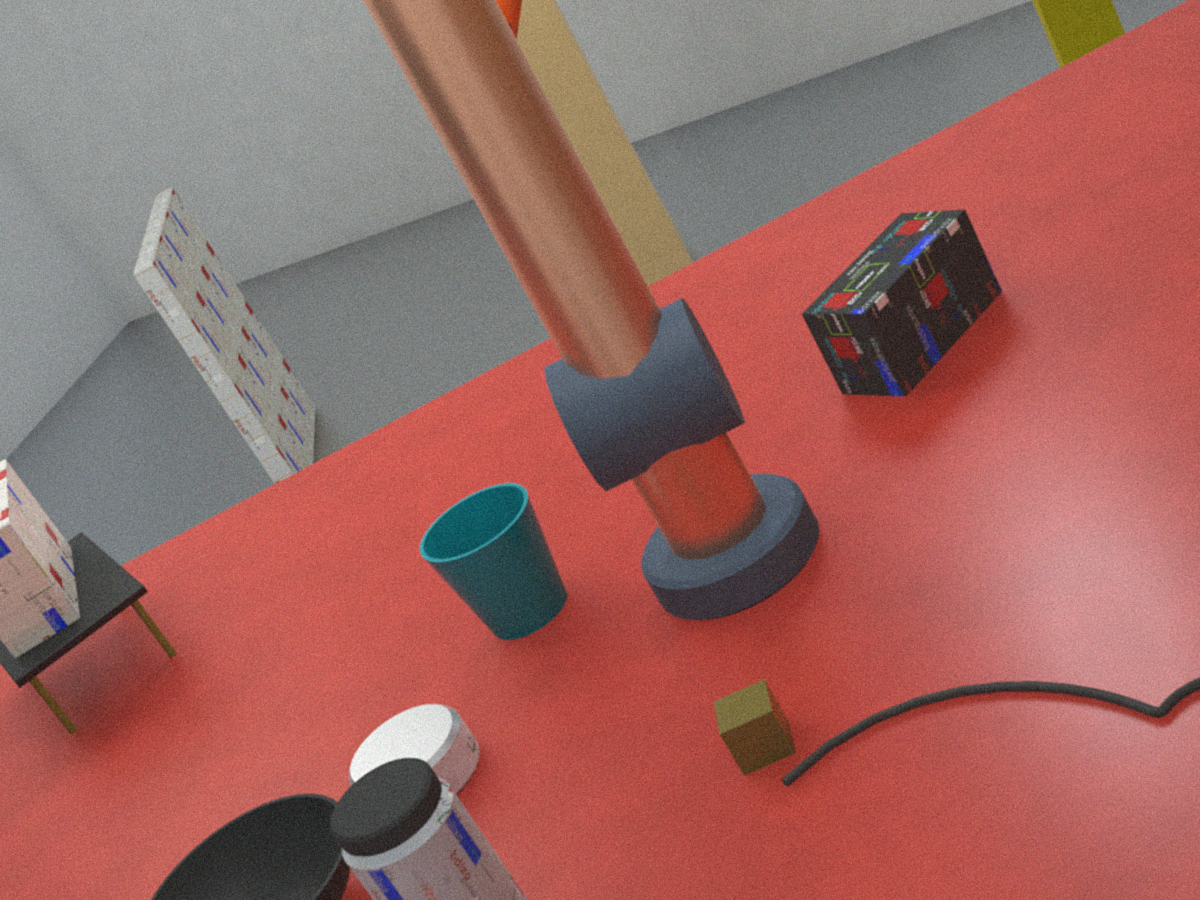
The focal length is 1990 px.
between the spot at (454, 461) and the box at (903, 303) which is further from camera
The spot at (454, 461).
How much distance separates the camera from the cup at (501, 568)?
Around 1.39 m.
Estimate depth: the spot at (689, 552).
Around 1.33 m.
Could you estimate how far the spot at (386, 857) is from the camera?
Around 1.08 m.
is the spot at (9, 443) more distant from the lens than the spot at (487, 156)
Yes.
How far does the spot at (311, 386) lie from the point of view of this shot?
Around 4.46 m.
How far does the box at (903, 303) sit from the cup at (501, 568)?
Around 0.35 m.
